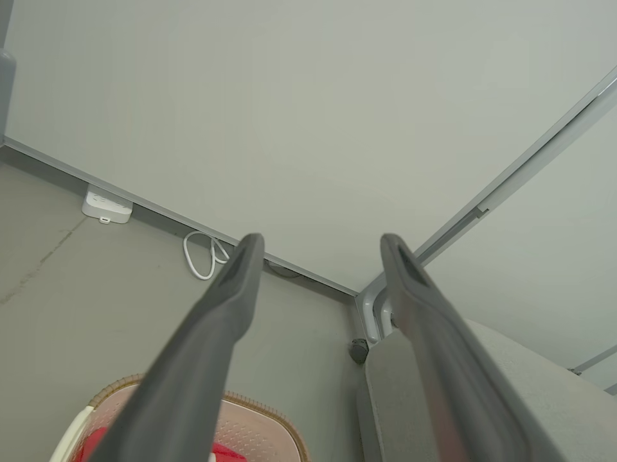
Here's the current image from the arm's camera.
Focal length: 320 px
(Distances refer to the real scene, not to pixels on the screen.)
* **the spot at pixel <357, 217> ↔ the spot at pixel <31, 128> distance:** 27.7 inches.
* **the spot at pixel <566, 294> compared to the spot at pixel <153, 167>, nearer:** The spot at pixel <153, 167>.
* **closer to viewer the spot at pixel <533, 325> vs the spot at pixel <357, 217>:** The spot at pixel <357, 217>.
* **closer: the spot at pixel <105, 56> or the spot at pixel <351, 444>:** The spot at pixel <105, 56>.
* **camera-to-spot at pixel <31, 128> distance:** 24.4 inches.
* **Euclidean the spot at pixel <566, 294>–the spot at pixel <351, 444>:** 35.1 inches.
